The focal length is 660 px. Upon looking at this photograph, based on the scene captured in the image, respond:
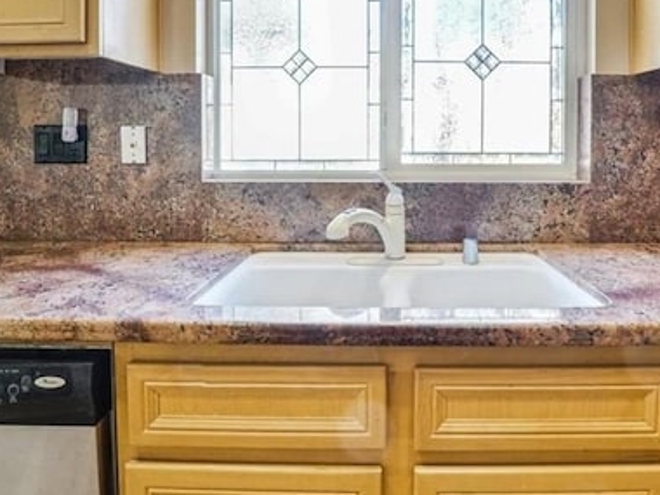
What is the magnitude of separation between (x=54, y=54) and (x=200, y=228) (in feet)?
1.94

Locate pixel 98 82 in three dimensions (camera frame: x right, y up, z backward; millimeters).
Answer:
(-635, 457, -1860)

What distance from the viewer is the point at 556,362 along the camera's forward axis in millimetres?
1096

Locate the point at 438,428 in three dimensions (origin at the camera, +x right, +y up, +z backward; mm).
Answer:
(184, -302, -1128)

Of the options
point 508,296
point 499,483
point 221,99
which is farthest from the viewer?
point 221,99

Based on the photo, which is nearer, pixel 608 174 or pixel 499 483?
pixel 499 483

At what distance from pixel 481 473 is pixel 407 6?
4.18 ft

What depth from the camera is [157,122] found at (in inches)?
73.4

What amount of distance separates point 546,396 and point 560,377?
4cm

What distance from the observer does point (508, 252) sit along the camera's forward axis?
174cm

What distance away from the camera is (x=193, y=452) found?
117 cm

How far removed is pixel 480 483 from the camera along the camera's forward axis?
113 centimetres

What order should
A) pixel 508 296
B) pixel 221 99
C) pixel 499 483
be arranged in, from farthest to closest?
pixel 221 99 → pixel 508 296 → pixel 499 483

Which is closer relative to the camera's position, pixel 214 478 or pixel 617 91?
pixel 214 478

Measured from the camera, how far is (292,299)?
66.1 inches

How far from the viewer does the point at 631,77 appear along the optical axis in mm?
1721

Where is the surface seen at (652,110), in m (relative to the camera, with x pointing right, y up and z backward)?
(0.88, 0.37, -1.73)

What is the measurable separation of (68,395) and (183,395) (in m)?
0.18

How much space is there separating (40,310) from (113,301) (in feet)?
0.39

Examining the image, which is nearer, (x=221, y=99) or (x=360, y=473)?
(x=360, y=473)

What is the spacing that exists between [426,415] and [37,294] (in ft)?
2.49

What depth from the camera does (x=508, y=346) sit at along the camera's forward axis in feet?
3.56

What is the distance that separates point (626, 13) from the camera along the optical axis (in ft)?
5.58
